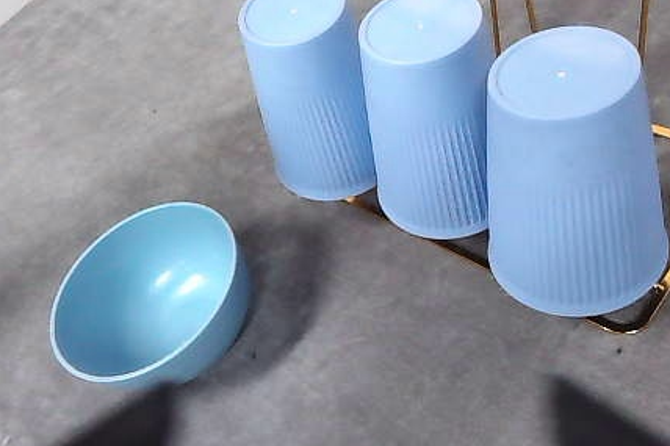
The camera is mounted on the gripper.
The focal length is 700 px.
How far is the bowl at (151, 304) beyond where the jaws currently end, along the gripper axis?
Roughly 30.5 centimetres

The cup at (296, 22): how far in front of the fingers, along the direction the hand points?
Roughly 25.8 centimetres

Does the hand have to go higher or lower in its camera image to point at the cup at (296, 22)?
Up

